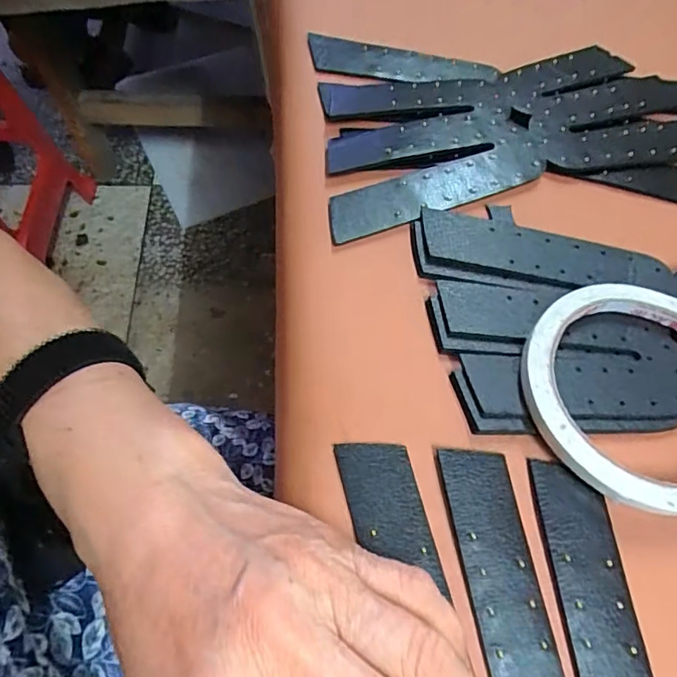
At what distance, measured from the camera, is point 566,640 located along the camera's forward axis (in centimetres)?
18.3

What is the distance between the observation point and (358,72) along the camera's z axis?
12.13 inches

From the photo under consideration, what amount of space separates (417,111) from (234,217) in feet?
3.609

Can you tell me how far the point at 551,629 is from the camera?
0.604ft

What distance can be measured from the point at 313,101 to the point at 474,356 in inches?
7.12

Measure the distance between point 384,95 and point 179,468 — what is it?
0.225 metres

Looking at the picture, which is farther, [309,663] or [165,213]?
[165,213]

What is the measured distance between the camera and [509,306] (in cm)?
23.1

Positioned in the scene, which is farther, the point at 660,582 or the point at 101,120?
the point at 101,120

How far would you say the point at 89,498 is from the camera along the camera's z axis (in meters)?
0.185

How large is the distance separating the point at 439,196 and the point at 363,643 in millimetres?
192

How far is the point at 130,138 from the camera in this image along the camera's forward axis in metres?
1.346

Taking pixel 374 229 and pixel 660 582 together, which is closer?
pixel 660 582

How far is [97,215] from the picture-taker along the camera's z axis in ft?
4.123

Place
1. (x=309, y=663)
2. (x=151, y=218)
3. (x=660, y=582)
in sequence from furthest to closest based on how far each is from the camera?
(x=151, y=218) > (x=660, y=582) > (x=309, y=663)

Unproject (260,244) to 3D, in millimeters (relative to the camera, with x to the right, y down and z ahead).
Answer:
(-194, -235, 1303)

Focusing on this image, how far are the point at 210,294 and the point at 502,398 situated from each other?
1.006 meters

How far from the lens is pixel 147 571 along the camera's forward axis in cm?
16.6

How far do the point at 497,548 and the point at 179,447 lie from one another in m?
0.120

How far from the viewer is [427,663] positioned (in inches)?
5.73

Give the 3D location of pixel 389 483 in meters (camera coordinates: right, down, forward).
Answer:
(0.019, 0.053, 0.200)

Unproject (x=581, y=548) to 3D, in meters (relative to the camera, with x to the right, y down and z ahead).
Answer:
(0.087, 0.074, 0.194)

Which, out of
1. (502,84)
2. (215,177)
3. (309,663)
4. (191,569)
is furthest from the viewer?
(215,177)
